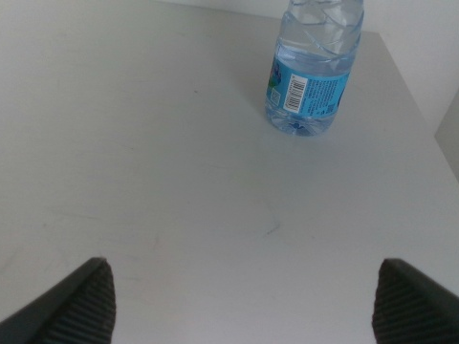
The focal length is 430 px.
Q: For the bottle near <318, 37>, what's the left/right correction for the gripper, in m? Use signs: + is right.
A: +0.065
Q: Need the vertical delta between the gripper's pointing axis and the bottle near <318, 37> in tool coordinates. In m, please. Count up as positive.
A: +0.051
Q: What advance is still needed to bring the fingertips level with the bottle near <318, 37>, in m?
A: 0.250
